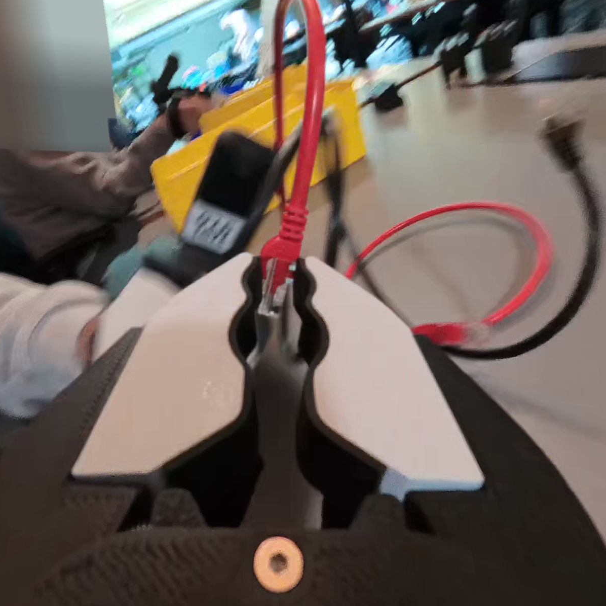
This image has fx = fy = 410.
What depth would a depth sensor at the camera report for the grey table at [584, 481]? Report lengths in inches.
6.7

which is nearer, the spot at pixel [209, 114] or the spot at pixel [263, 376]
spot at pixel [263, 376]

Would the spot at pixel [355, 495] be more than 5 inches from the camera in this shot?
No

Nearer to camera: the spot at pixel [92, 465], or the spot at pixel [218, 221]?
spot at pixel [92, 465]

